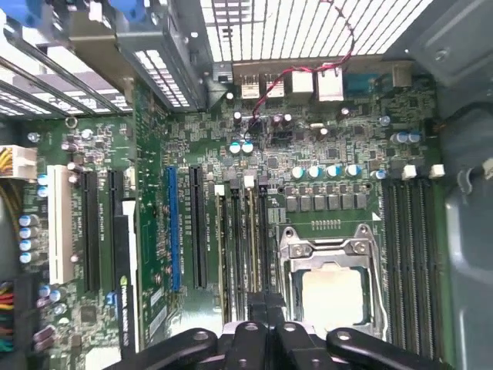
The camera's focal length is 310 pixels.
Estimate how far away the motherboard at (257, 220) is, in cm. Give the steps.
Real span ≈ 31.4 cm
Edges: (22, 229), (442, 214)
Span in the image = √((442 − 22)² + (229 − 214)²) = 420 px
Distance = focal length × real span / span in the image = 310 × 31.4 / 420 = 23.2 cm
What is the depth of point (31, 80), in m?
0.17
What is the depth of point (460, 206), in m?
0.22
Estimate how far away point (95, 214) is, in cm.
23.1
